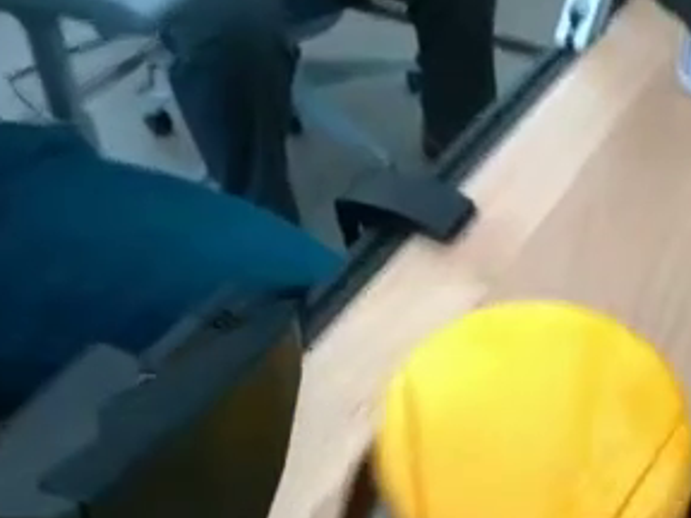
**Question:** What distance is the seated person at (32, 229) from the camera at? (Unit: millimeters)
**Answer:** roughly 437 mm

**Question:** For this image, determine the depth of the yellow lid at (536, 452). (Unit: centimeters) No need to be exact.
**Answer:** roughly 11 cm

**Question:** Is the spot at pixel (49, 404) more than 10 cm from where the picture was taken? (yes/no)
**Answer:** yes

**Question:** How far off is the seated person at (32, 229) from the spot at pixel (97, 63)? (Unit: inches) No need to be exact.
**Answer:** roughly 60 in

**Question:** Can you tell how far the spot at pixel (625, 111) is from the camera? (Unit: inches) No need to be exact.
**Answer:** roughly 14 in

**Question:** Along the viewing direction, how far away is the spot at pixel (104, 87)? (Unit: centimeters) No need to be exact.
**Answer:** roughly 180 cm

